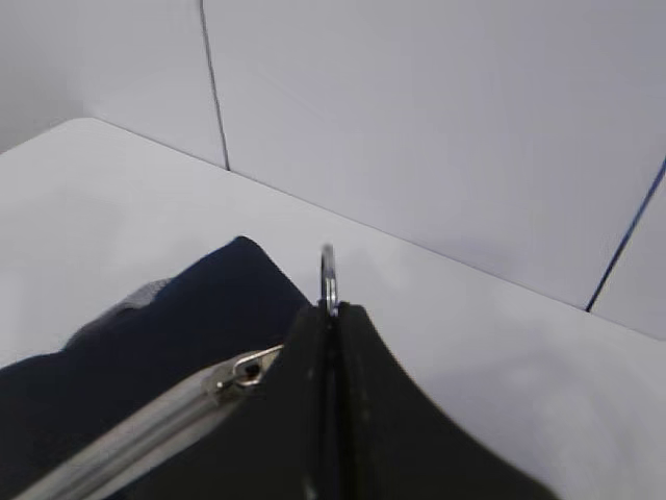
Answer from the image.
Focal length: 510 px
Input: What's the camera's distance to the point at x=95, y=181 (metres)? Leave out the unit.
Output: 0.61
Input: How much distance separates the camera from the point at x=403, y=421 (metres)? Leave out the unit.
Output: 0.07
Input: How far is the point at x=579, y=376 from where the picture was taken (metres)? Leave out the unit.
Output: 0.40
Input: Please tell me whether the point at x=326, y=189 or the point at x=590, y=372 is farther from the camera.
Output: point at x=326, y=189
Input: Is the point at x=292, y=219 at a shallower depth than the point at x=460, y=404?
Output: No.
